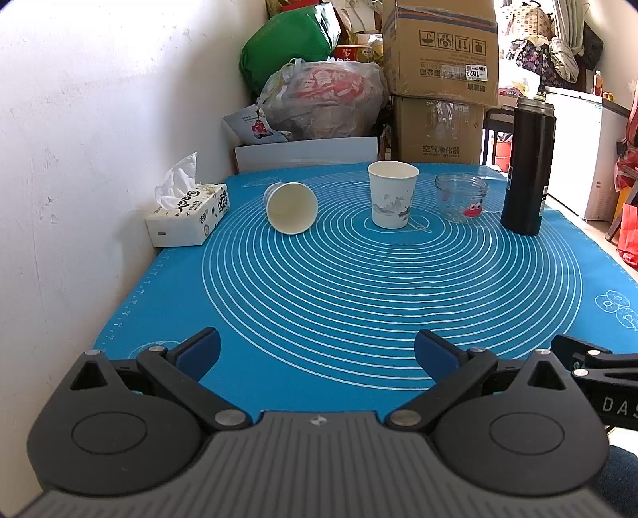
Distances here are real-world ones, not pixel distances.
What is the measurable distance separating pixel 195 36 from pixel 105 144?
38.0 centimetres

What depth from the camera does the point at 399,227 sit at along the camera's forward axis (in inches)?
15.37

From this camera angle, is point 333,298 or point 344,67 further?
point 344,67

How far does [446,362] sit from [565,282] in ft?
0.93

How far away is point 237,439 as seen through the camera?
51 mm

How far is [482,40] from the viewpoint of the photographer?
469 millimetres

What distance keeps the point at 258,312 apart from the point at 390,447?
231 millimetres

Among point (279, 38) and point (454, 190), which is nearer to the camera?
point (454, 190)

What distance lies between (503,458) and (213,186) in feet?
1.58

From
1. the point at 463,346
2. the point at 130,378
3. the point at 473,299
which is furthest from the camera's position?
the point at 473,299

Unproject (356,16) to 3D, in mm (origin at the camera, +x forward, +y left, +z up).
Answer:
(1362, -218, 1483)

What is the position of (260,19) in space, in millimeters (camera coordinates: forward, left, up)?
(929, 251, 1009)

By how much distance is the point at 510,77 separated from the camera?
0.64m

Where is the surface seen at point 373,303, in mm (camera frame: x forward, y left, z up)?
(271, -48, -40)

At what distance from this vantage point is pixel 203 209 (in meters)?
0.39

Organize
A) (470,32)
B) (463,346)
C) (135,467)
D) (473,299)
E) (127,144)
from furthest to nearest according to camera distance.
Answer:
(470,32)
(127,144)
(473,299)
(463,346)
(135,467)

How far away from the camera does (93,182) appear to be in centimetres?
26.3

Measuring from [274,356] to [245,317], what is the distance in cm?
5.7

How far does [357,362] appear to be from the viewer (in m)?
0.21

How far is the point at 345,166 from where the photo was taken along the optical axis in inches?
26.51

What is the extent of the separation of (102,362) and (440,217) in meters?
0.43

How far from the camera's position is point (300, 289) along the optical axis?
0.30 metres

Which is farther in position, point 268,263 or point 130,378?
point 268,263
